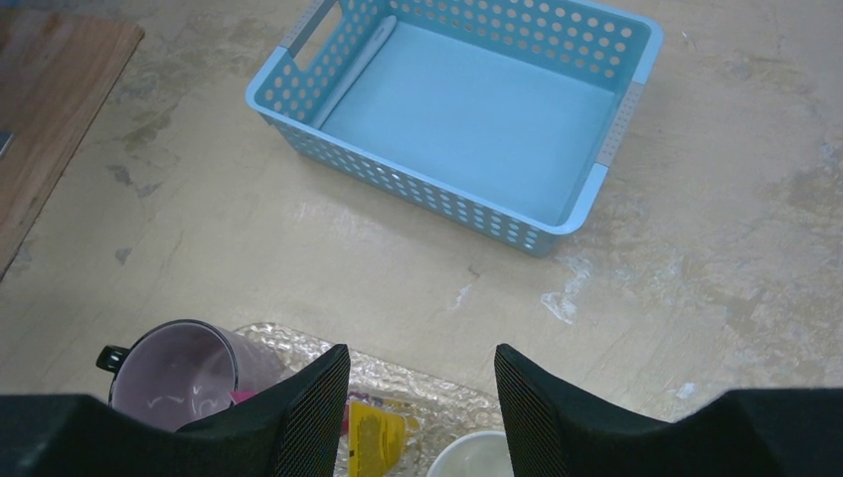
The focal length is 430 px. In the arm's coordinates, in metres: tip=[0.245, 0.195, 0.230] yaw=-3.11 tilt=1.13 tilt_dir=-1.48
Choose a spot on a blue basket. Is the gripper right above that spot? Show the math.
Blue basket: at (475, 123)
Going straight down, the gripper lands at: (459, 390)
Error right in the image ≈ 0.026 m
Error up in the image ≈ 0.249 m
Image right, in the arm's axes = (cos(yaw), sin(yaw)) = (cos(-3.11), sin(-3.11)) = (-1.000, -0.032)
Image up, in the arm's axes = (-sin(yaw), cos(yaw)) = (0.032, -1.000)
Move = error right × image right + error up × image up = 0.026 × (-1.000, -0.032) + 0.249 × (0.032, -1.000) = (-0.018, -0.250) m
Target = tip + move = (0.245, 0.195) + (-0.018, -0.250) = (0.227, -0.055) m
Distance to move = √((-0.018)² + (-0.250)²) = 0.251 m
Lined up (within 0.02 m)? 0.251 ≥ 0.02, so no
